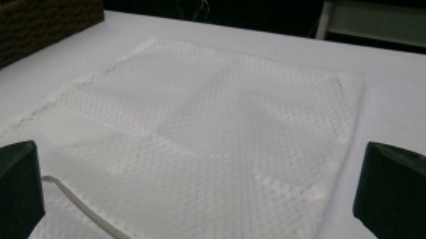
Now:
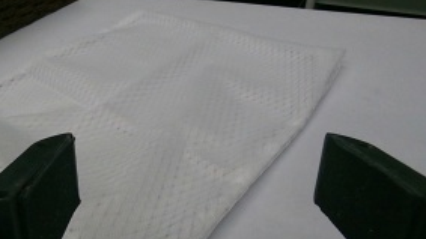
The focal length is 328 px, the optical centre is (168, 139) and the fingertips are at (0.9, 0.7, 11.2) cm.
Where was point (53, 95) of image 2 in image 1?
[93, 123]
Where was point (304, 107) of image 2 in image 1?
[347, 126]
